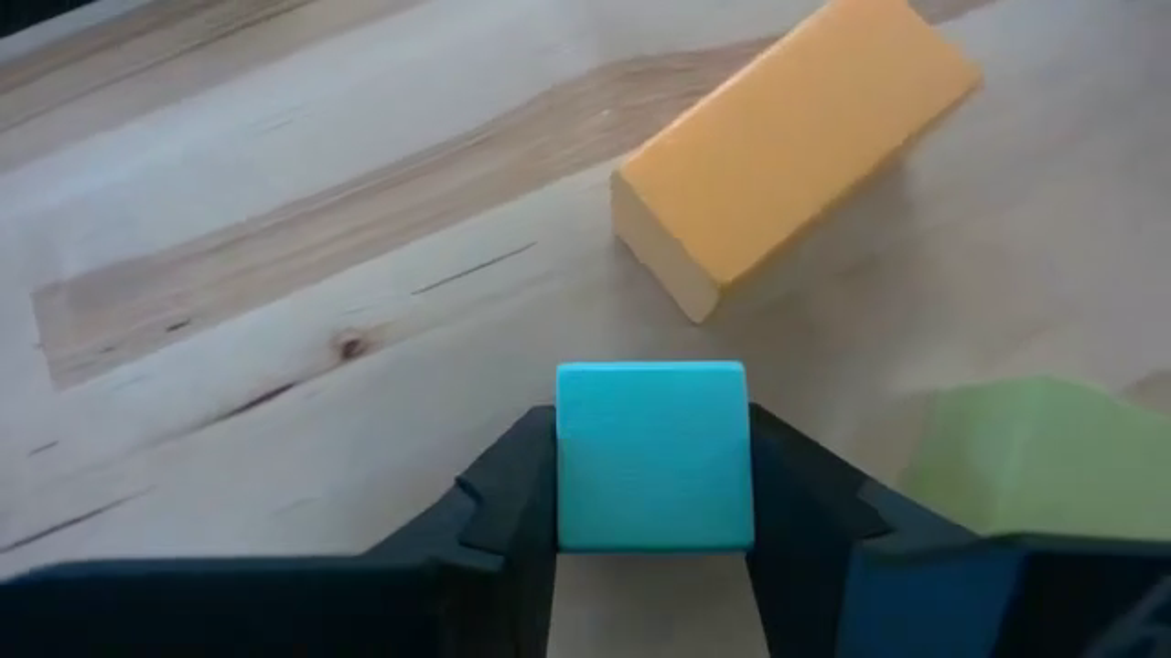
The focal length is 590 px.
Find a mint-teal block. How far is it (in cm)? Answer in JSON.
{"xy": [654, 430], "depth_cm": 9.3}
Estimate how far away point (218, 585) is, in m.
0.035
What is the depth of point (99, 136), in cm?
13.9
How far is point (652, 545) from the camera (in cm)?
8.9
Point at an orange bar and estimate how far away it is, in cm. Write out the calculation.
Location: (796, 148)
Edges: (733, 76), (838, 200)
Apparent size = √((838 − 733)² + (200 − 76)²) = 162 px
Actual size ≈ 2.9 cm
Distance from the camera = focal length × actual size / apparent size = 590 × 2.9 / 162 = 10.6 cm
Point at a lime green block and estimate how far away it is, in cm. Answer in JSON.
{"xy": [1034, 456], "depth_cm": 9.0}
